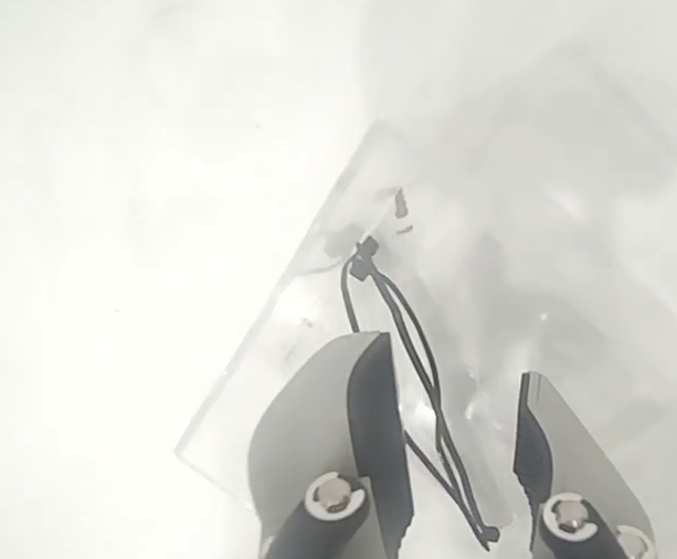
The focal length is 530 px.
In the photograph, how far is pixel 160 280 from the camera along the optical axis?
0.172 m

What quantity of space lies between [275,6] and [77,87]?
0.061 m

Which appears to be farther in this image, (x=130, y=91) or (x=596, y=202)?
(x=130, y=91)

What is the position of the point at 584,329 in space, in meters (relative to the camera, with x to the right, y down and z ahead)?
(0.060, 0.011, 0.122)

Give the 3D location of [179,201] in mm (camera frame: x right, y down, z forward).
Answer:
(-41, -20, 159)

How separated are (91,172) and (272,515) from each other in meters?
0.118

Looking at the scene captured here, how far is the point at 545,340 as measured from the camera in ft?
0.418

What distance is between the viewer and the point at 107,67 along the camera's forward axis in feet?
0.507

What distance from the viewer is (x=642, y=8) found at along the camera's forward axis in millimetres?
100

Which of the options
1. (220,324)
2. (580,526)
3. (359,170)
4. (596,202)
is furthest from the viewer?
(220,324)

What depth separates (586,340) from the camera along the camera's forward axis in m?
0.123

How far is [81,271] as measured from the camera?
18.4cm

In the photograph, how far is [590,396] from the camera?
127 mm

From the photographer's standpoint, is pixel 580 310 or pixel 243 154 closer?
pixel 580 310

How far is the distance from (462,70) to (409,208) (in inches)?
1.25

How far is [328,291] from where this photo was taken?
14.9 centimetres

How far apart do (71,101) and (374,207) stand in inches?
3.38
